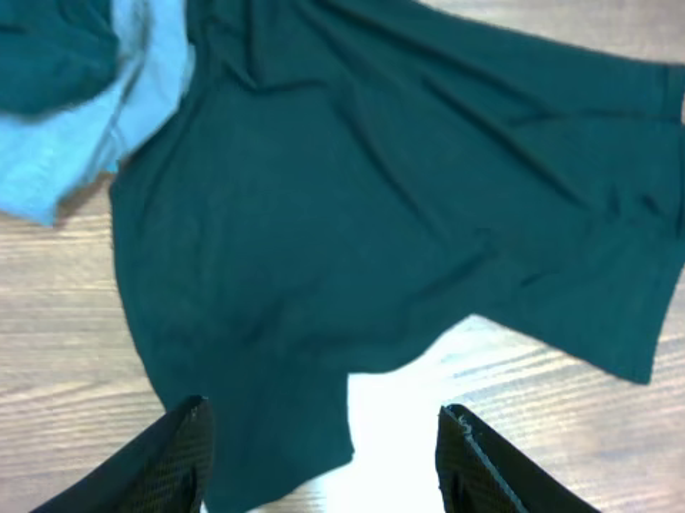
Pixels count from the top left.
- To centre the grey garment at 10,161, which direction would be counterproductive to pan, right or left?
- right
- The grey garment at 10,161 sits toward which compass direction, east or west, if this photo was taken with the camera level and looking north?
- west
